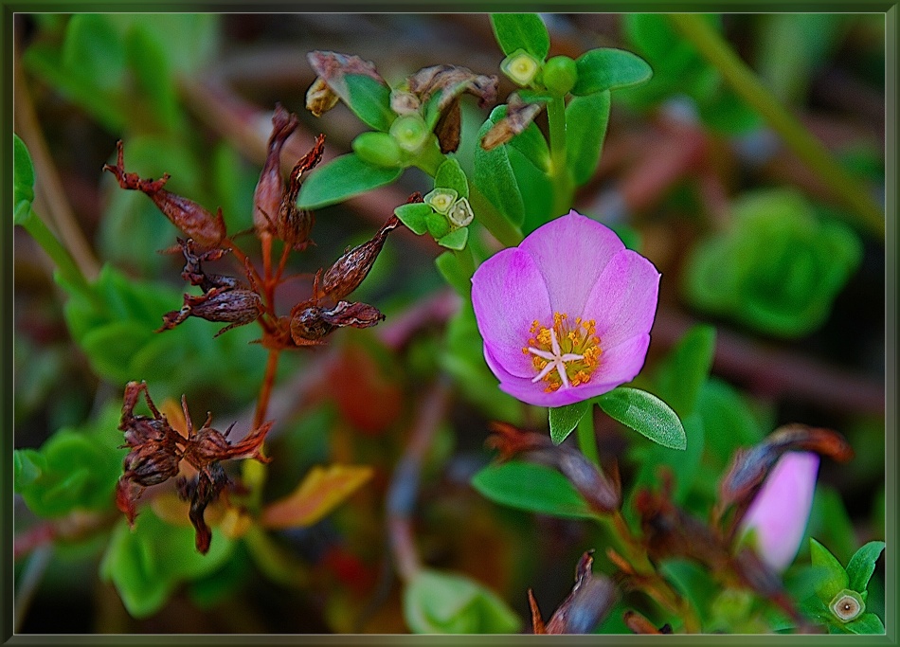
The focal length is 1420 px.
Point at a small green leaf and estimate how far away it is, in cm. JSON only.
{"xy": [531, 490], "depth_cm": 11.6}
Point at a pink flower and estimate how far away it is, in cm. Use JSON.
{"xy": [565, 312], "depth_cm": 11.2}
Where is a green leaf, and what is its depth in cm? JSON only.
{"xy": [157, 561], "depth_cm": 12.9}
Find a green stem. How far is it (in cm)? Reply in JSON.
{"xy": [781, 120], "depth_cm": 14.2}
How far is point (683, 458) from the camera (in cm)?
12.3
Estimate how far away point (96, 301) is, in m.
0.129
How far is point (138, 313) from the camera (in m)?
0.132
